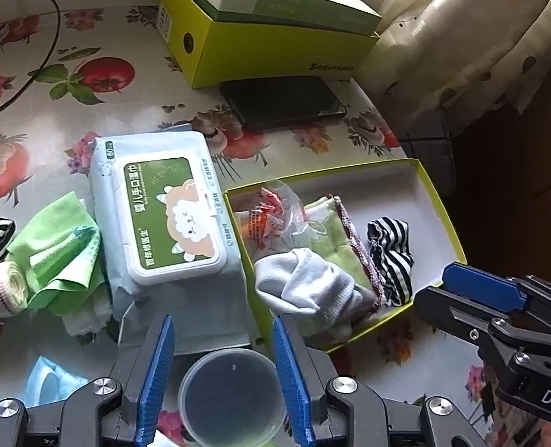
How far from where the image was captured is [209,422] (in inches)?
6.68

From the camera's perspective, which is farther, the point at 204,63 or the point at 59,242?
the point at 204,63

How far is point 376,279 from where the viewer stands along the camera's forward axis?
0.276 metres

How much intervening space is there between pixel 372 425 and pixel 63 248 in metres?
0.207

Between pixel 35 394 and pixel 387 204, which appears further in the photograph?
pixel 387 204

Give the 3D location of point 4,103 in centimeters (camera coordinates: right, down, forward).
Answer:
(-28.2, -13.7, 24.7)

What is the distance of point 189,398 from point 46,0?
49.7 cm

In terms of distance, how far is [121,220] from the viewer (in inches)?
7.62

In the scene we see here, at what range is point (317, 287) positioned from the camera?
0.232 metres

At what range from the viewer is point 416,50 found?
0.433 m

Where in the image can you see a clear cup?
(232, 408)

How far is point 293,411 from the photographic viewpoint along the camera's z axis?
0.083 metres

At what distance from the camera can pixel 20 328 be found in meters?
0.185

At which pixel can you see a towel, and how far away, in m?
(335,233), 0.292 m

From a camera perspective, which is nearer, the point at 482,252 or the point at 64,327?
the point at 64,327

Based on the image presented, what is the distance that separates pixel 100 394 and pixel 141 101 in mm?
322

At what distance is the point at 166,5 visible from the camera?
1.095ft

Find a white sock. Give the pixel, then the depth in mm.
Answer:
(305, 283), 236 mm

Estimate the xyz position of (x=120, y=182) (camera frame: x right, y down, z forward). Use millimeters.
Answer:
(-103, -29, 203)

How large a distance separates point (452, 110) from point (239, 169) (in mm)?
791
